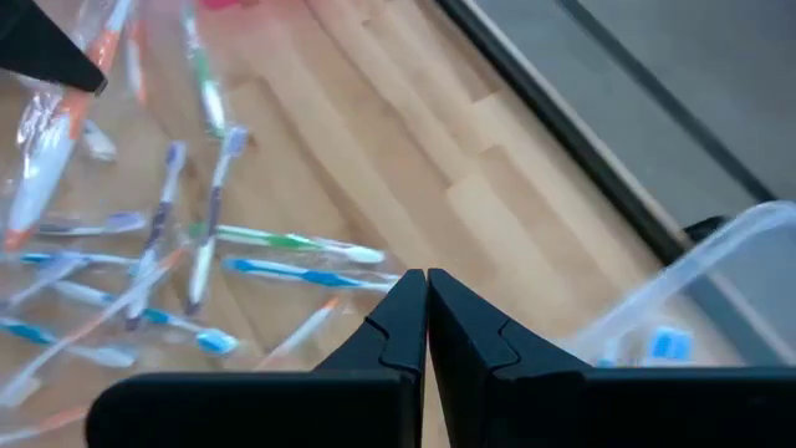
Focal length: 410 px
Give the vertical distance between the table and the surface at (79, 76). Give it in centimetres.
19.7 cm

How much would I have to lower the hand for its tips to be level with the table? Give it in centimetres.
26.1 cm

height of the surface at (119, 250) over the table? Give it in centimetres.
0.0 cm

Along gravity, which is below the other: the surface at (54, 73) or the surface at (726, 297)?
the surface at (726, 297)

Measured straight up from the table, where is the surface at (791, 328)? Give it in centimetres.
1.5 cm

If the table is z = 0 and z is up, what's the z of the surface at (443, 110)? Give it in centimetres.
0.0 cm

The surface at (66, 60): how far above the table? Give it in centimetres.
20.3 cm

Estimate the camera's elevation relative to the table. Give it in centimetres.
36.9 cm

